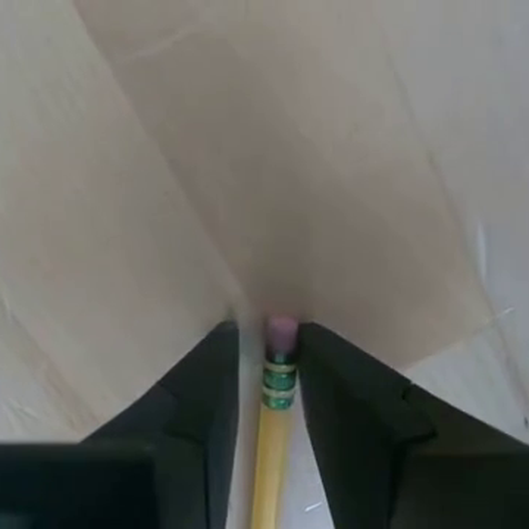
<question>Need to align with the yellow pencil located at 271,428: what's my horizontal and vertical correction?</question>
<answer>0.000 m to the left and 0.019 m down</answer>
